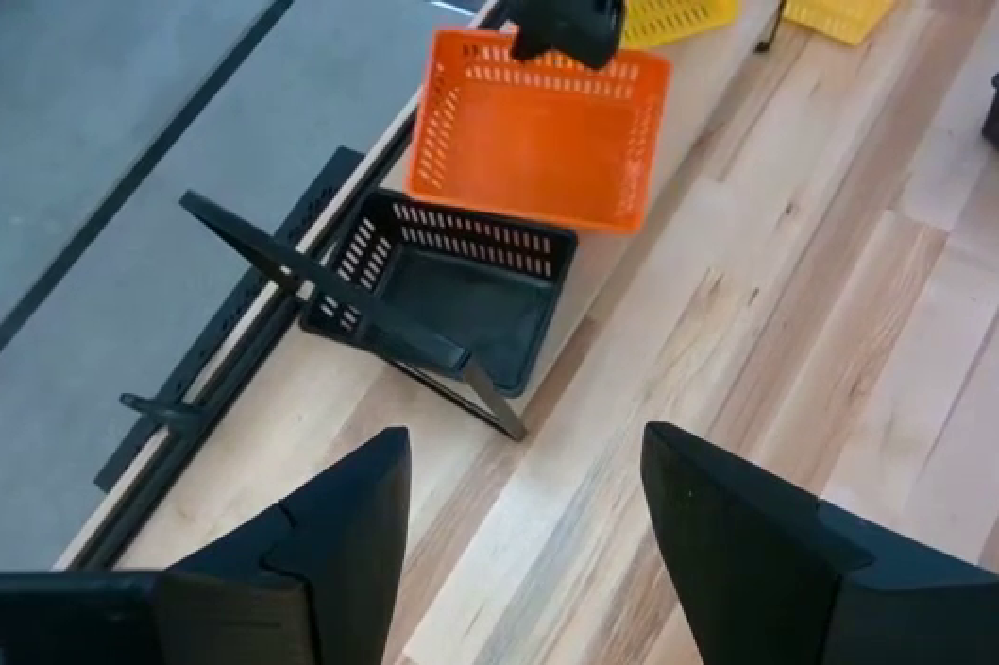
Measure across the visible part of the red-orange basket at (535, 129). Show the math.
True size ≈ 16.4 cm
Edge pixels: (420, 108), (655, 147)
Size in pixels = sqrt((655 - 420)^2 + (147 - 108)^2) = 238 px
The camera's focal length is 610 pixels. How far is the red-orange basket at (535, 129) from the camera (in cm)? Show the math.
Depth = focal length * true size / size in pixels = 610 * 16.4 / 238 = 42.0 cm
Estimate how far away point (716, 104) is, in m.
0.507
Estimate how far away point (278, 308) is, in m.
0.510
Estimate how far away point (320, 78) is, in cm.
182.4
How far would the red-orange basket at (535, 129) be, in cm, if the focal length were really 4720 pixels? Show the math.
Depth = focal length * true size / size in pixels = 4720 * 16.4 / 238 = 325.2 cm
